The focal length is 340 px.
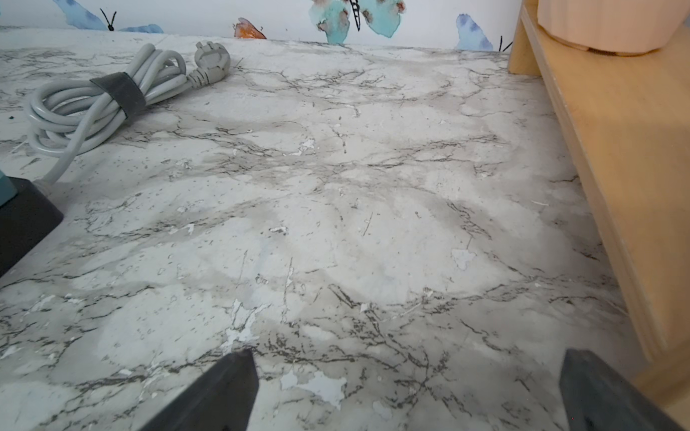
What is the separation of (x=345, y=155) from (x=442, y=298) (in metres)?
0.15

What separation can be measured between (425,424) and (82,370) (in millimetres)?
174

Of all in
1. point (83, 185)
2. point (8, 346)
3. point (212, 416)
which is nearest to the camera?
point (212, 416)

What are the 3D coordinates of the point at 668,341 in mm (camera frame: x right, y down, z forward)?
(108, 39, 100)

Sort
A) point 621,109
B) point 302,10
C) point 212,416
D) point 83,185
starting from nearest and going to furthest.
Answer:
1. point 212,416
2. point 621,109
3. point 83,185
4. point 302,10

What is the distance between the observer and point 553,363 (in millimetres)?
172

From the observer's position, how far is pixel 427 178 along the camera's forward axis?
271 mm

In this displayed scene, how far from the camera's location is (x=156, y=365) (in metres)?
0.20

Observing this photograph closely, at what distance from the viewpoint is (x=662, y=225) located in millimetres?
127

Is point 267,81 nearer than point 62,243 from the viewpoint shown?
No

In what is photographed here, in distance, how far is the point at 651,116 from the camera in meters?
0.17

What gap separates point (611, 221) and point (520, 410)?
9.6 cm

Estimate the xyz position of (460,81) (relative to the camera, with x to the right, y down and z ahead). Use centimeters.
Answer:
(13.7, -14.8, 36.8)

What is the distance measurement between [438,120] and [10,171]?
0.36 meters

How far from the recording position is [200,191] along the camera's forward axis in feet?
0.93

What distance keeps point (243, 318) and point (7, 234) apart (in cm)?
15.7

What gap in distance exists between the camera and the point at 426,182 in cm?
26.7

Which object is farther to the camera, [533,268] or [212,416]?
[533,268]

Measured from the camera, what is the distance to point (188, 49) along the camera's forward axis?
17.85 inches

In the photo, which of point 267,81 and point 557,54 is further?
point 267,81

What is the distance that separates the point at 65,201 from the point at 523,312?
330 mm

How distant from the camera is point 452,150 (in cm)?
29.1

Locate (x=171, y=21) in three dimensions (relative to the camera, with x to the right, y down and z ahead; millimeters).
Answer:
(-237, -256, 494)
